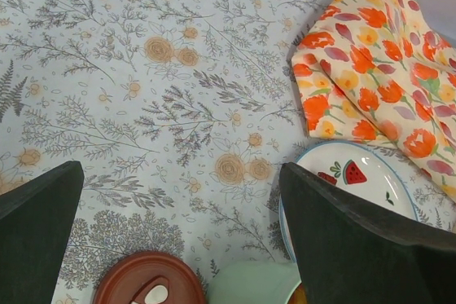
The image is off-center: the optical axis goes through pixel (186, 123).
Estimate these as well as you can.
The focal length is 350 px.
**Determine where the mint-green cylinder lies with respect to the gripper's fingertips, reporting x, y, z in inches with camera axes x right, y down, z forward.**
(2.3, 4.7, 5.8)

